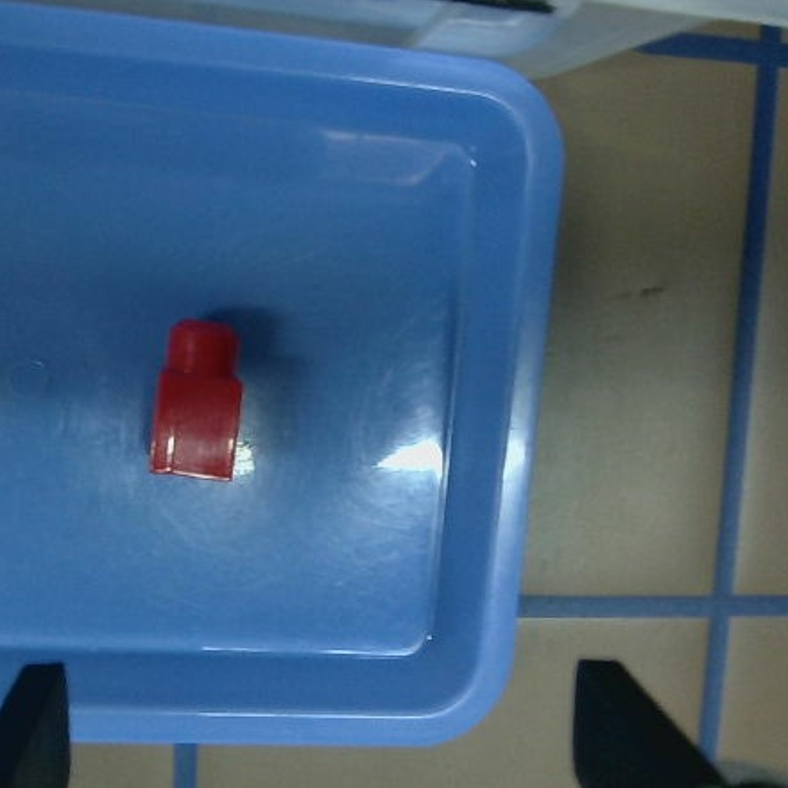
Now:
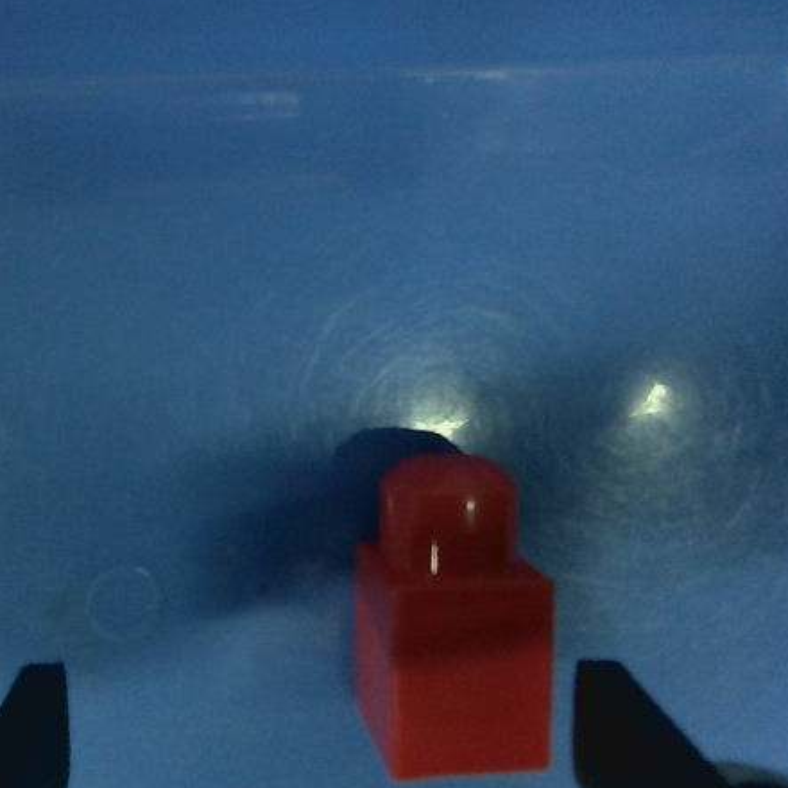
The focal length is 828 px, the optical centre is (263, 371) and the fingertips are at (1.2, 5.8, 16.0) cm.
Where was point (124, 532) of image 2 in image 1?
[32, 340]
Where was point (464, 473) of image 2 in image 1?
[217, 327]
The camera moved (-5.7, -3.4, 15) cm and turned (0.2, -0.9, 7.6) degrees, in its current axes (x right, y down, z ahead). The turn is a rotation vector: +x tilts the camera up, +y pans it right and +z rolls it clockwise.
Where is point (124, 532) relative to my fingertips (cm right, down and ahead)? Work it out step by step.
In image 1: (32, 340)
Lens distortion: small
With the camera's turn undone = (32, 340) rotated by (-0.2, 0.9, -7.6) degrees = (44, 373)
Shift in y = 373 - 532 = -159 px
Pixels from centre = 373 - 371 = 2 px
Depth = (focal length * move down - pixels from centre * move ahead) / shift = (828 * (-3.4) - 2 * 15) / (-159) = (-2815.2 - 30) / (-159) = -2845.2 / (-159) = 17.9 cm
Right of the camera = (x - centre x) * depth / focal length = (124 - 263) * 17.9 / 828 = -3.0 cm
Down from the camera = (y - centre y) * depth / focal length = (532 - 371) * 17.9 / 828 = 3.5 cm
From the fingertips = (right, down, depth) - fingertips = (-3.0, 3.5, 17.9) - (1.2, 5.8, 16.0) = (-4.2, -2.3, 1.9) cm
Is that point where the fingertips would close? no
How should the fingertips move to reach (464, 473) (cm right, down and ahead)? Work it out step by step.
In image 1: (217, 327)
Lens distortion: small
With the camera's turn undone = (217, 327) rotated by (-0.2, 0.9, -7.6) degrees = (225, 336)
Shift in x = 225 - 464 = -239 px
Pixels from centre = 225 - 263 = -38 px
Depth = (focal length * move right - pixels from centre * move ahead) / shift = (828 * (-5.7) - (-38) * 15) / (-239) = (-4719.6 - (-570)) / (-239) = -4149.6 / (-239) = 17.4 cm
Right of the camera = (x - centre x) * depth / focal length = (464 - 263) * 17.4 / 828 = 4.2 cm
Down from the camera = (y - centre y) * depth / focal length = (473 - 371) * 17.4 / 828 = 2.1 cm
From the fingertips = (right, down, depth) - fingertips = (4.2, 2.1, 17.4) - (1.2, 5.8, 16.0) = (3.0, -3.7, 1.4) cm
Is that point where the fingertips would close? no
